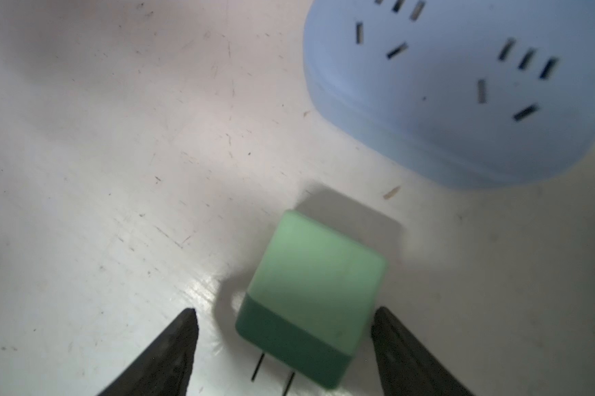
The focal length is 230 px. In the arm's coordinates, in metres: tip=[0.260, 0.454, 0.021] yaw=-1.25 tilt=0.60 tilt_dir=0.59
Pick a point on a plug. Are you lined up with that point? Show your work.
Plug: at (313, 288)
Going straight down, the gripper lands at: (286, 310)
Offset right in the image ≈ 0.013 m
Offset up in the image ≈ 0.016 m
Image right, in the arm's axes = (cos(yaw), sin(yaw)) = (cos(-1.25), sin(-1.25)) = (0.315, -0.949)
Image up, in the arm's axes = (-sin(yaw), cos(yaw)) = (0.949, 0.315)
Move = offset right × image right + offset up × image up = 0.013 × (0.315, -0.949) + 0.016 × (0.949, 0.315) = (0.019, -0.007) m
Goal = tip + move = (0.260, 0.454) + (0.019, -0.007) = (0.279, 0.447) m
Distance to move = √(0.019² + (-0.007)²) = 0.02025 m
Lined up (within 0.02 m)? 0.02025 ≥ 0.02, so no
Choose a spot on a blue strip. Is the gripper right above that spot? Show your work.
Blue strip: at (456, 92)
Going straight down, the gripper lands at: (286, 310)
Offset right in the image ≈ 0.059 m
Offset up in the image ≈ 0.075 m
Image right, in the arm's axes = (cos(yaw), sin(yaw)) = (cos(-1.25), sin(-1.25)) = (0.315, -0.949)
Image up, in the arm's axes = (-sin(yaw), cos(yaw)) = (0.949, 0.315)
Move = offset right × image right + offset up × image up = 0.059 × (0.315, -0.949) + 0.075 × (0.949, 0.315) = (0.090, -0.032) m
Goal = tip + move = (0.260, 0.454) + (0.090, -0.032) = (0.350, 0.422) m
Distance to move = √(0.090² + (-0.032)²) = 0.096 m
Lined up (within 0.02 m)? 0.096 ≥ 0.02, so no
